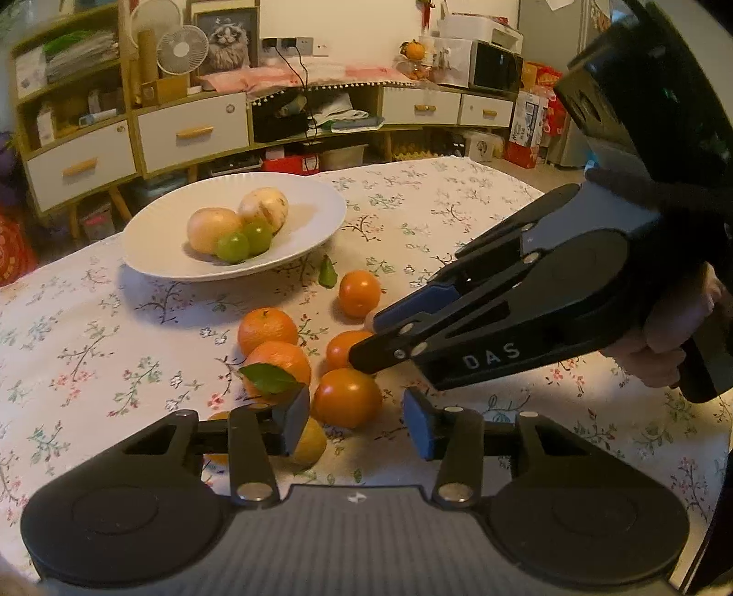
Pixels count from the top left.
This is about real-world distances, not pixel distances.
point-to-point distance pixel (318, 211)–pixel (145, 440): 10.7 inches.
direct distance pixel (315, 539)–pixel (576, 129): 99.4 inches.
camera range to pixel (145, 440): 2.9 inches.
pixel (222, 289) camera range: 10.5 inches.
